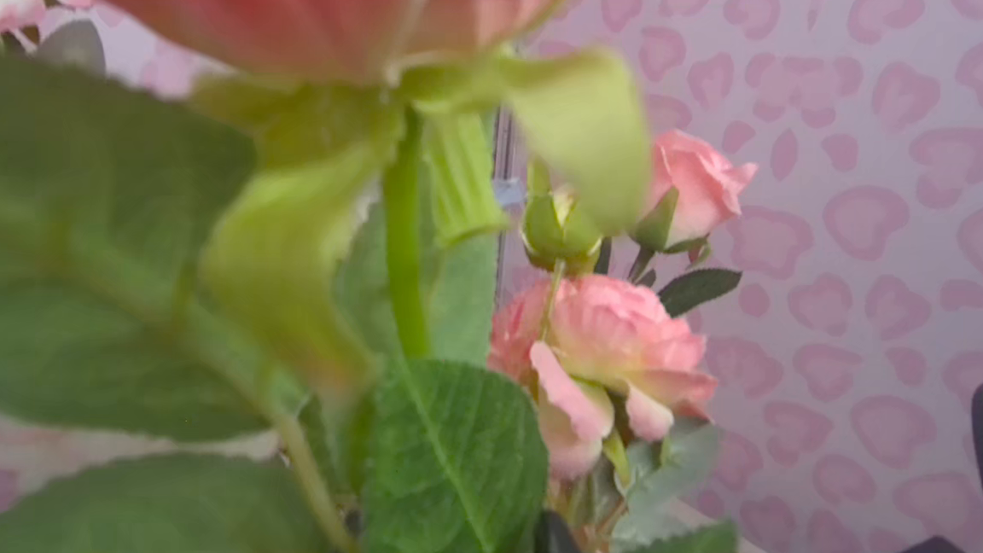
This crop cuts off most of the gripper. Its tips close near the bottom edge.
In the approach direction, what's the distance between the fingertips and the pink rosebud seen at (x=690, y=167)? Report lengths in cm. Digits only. 20.1
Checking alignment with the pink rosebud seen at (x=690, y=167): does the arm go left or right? right
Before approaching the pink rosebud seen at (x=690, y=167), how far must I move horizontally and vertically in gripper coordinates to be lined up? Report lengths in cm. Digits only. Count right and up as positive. 11.8, -2.1
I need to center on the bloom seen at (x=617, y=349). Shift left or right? right
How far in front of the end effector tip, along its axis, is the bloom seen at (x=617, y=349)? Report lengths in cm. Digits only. 6.8
